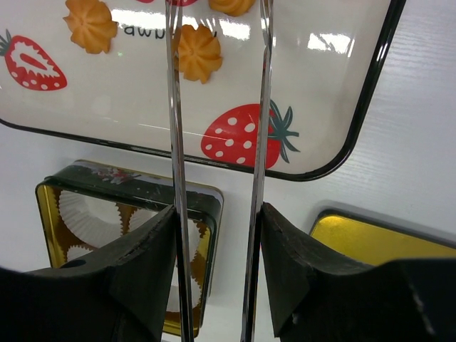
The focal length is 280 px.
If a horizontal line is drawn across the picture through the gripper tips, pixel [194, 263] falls below it.
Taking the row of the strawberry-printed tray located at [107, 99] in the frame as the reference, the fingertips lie below it.
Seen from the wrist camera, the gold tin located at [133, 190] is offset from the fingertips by 8.2 cm to the left.
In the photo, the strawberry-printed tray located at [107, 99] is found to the left of the gripper.
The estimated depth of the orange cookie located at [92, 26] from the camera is 23.0 cm.
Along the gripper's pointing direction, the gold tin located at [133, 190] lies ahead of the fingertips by 7.2 cm.
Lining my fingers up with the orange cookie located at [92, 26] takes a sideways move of 10.7 cm to the left.
